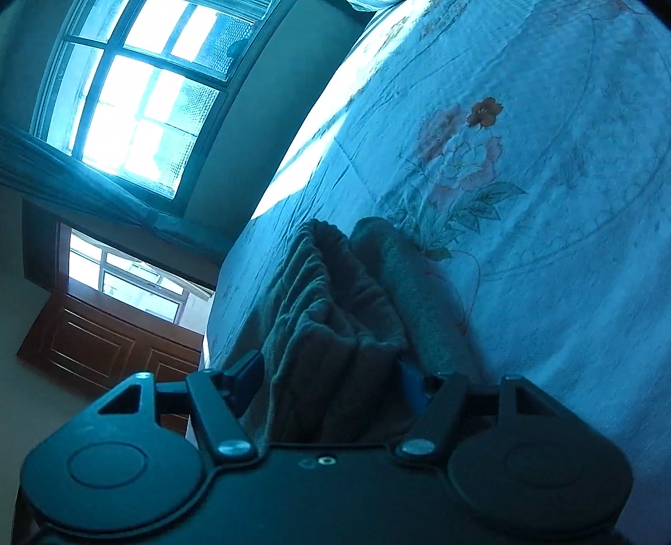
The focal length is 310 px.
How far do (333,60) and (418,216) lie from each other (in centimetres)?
162.0

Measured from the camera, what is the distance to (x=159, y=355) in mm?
2283

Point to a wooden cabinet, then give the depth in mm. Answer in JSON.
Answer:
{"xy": [105, 343], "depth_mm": 2026}

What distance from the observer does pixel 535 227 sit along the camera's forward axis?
0.394ft

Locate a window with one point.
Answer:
[139, 97]

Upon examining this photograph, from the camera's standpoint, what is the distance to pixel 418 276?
0.505 ft

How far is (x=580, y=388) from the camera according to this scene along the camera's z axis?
76 millimetres

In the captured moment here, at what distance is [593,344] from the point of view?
0.257 feet

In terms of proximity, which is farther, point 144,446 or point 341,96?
point 341,96

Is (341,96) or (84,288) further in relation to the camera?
(84,288)

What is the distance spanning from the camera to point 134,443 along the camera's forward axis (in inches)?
2.04

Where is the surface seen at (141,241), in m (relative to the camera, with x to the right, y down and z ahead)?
(-1.250, -0.298, 1.798)

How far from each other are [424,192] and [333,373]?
153 mm

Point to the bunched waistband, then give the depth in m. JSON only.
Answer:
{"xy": [331, 302], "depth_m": 0.146}

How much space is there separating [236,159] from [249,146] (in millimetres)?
105

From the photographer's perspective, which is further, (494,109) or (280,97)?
(280,97)

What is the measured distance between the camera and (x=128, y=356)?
209.6cm

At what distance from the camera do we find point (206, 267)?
197.0 cm

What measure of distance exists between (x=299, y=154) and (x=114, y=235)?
165.8 centimetres

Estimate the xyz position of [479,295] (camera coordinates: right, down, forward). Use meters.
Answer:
(0.073, 0.005, 0.140)
